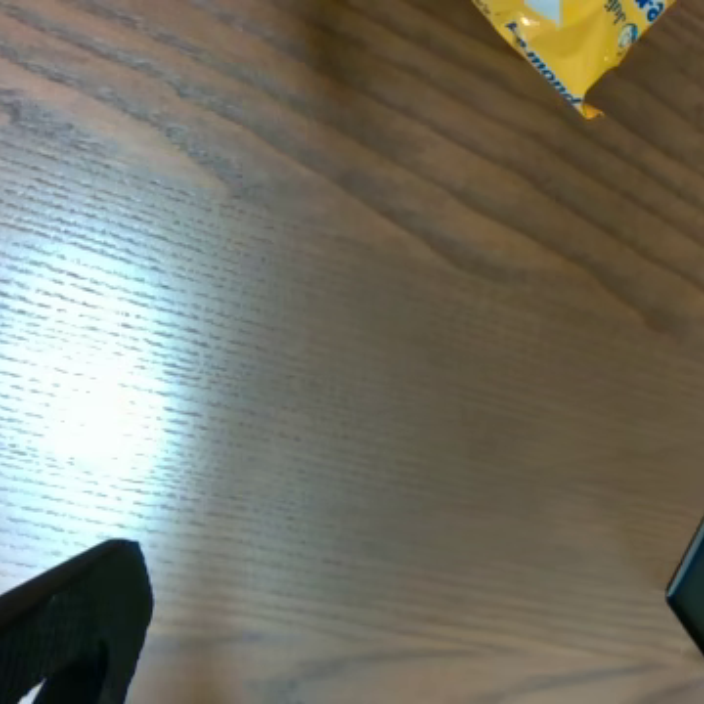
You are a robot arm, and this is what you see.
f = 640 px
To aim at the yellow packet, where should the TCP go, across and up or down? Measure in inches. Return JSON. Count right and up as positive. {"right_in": 1.6, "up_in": 2.9}
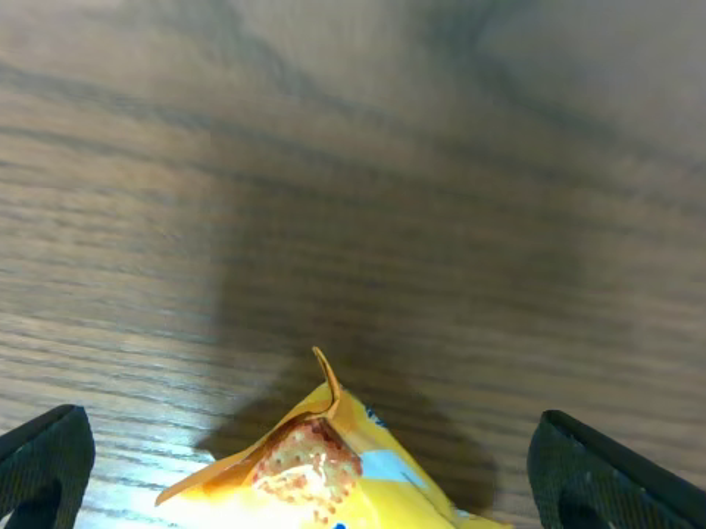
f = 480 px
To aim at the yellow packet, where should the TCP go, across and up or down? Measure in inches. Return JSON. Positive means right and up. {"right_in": 0.2, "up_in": -1.1}
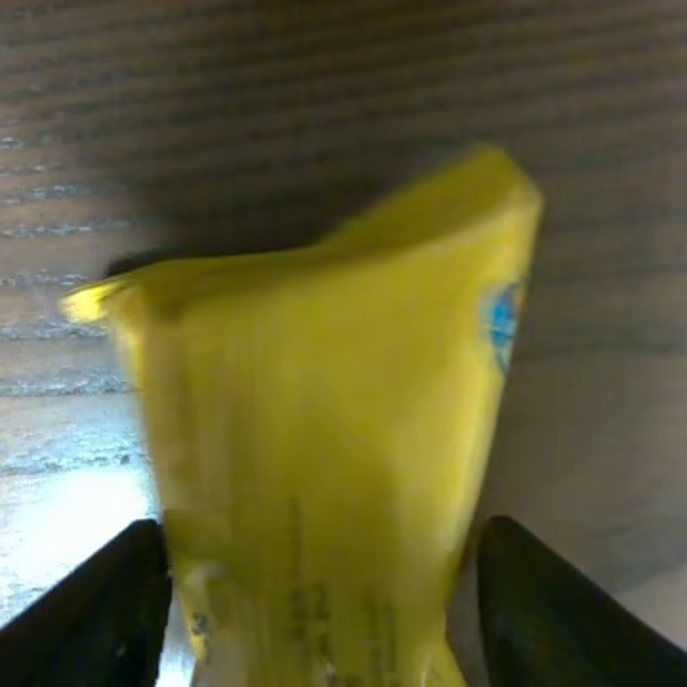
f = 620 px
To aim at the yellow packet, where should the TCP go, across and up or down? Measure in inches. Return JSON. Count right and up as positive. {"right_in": 0.0, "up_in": 1.4}
